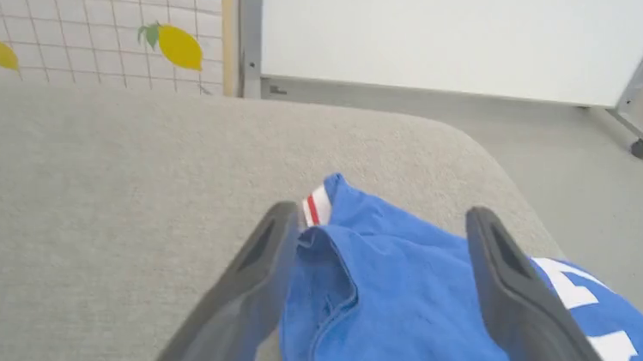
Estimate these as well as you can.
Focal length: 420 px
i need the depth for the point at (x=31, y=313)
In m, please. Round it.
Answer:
0.21 meters
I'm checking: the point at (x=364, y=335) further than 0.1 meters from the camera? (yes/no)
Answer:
yes
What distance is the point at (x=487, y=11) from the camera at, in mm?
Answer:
908 millimeters
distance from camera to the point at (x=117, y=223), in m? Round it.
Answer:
0.25 meters
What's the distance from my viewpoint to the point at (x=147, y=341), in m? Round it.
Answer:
0.20 meters
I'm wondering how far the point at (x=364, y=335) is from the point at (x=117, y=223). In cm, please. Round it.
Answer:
16 centimeters
